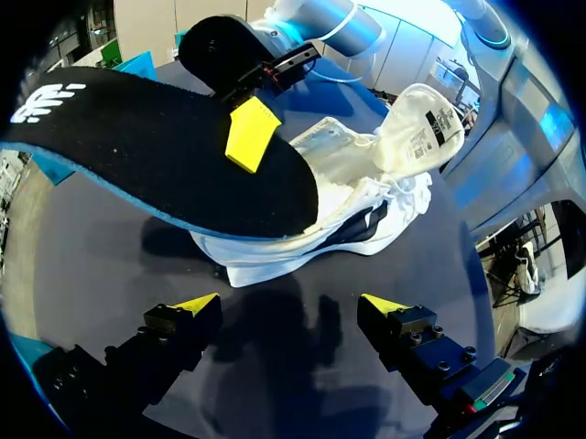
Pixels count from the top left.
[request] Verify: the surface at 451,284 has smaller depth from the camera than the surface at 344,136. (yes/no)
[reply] No.
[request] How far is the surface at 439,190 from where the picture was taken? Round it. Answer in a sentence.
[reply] That's 29 centimetres.
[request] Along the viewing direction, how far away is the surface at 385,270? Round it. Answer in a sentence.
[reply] That's 21 centimetres.
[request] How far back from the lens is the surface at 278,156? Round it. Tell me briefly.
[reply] Roughly 13 centimetres from the viewpoint.
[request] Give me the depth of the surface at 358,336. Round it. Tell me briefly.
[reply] Roughly 17 centimetres.
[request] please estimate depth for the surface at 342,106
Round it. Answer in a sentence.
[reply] The surface at 342,106 sits about 36 centimetres away.
